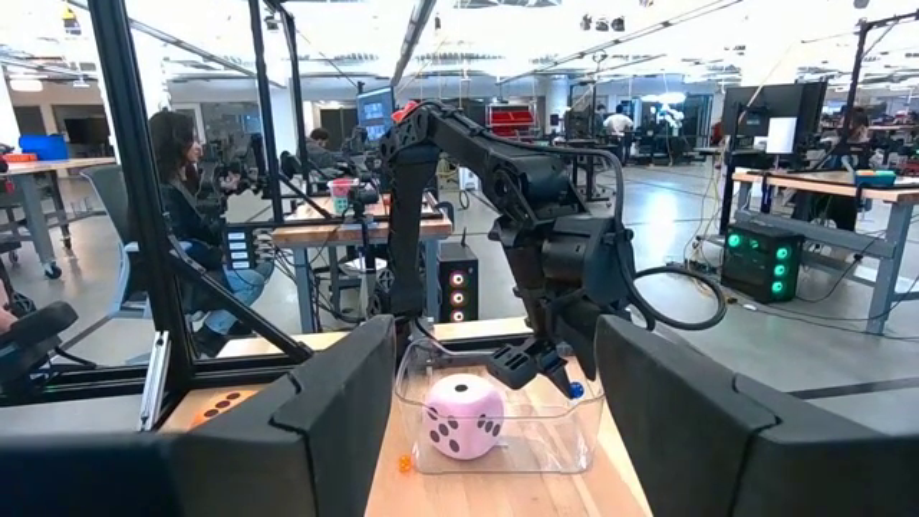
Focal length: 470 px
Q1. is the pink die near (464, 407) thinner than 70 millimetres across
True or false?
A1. False

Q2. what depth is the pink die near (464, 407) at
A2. About 56.9 centimetres

